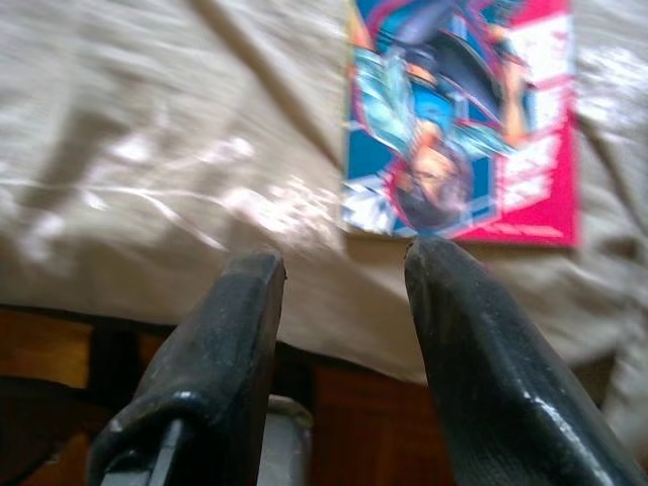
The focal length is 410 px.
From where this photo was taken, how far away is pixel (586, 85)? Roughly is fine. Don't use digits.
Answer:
Two hundred fifty-two millimetres.
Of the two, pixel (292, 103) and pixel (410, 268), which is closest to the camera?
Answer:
Pixel (410, 268).
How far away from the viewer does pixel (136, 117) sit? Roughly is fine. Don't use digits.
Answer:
Two hundred fifty-five millimetres.
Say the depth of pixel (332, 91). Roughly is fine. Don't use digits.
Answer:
Two hundred fifty-seven millimetres.
